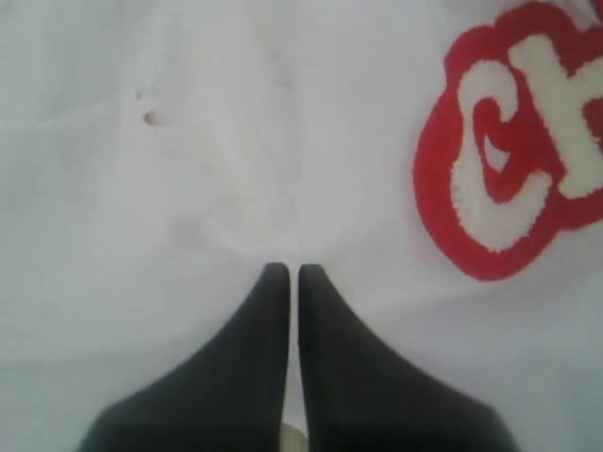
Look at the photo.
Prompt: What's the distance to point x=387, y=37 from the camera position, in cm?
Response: 18.3 cm

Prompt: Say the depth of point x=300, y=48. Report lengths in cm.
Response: 17.4 cm

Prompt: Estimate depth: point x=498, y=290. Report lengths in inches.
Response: 7.2 in

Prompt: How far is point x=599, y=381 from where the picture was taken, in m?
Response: 0.187 m

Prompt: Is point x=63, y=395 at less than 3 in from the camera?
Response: no

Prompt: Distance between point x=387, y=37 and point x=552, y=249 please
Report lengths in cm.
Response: 10.8 cm

